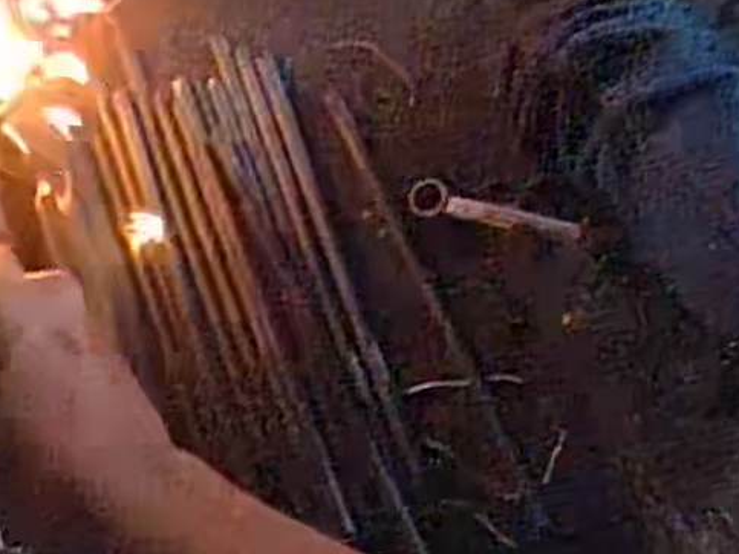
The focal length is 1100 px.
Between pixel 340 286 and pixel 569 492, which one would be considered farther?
pixel 340 286

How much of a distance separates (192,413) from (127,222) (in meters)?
0.128

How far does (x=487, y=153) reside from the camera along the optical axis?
0.708 metres

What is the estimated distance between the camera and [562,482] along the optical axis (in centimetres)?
64.7

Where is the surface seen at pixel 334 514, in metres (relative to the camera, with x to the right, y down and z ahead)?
(-0.021, 0.146, 0.672)

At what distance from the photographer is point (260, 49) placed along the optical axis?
756 millimetres

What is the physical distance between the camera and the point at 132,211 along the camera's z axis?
705 mm

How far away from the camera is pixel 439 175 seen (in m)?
0.721

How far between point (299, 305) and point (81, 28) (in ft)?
0.775

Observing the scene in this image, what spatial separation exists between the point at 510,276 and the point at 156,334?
22.6 cm

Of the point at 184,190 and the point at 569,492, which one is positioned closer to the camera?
the point at 569,492

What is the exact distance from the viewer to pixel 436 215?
71.3 cm

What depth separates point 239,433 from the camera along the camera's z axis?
695 mm

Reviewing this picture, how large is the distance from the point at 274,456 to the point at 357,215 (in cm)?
16.5

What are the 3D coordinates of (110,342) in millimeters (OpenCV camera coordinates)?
(-163, 41, 701)

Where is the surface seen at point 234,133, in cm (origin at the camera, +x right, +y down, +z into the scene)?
(-8.8, -9.4, 73.2)

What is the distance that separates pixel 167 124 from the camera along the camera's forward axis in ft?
2.397

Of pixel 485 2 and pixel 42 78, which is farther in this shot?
pixel 485 2

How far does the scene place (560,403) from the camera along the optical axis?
653 mm

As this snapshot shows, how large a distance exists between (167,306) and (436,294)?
0.171 m

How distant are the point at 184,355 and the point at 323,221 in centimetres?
12.4
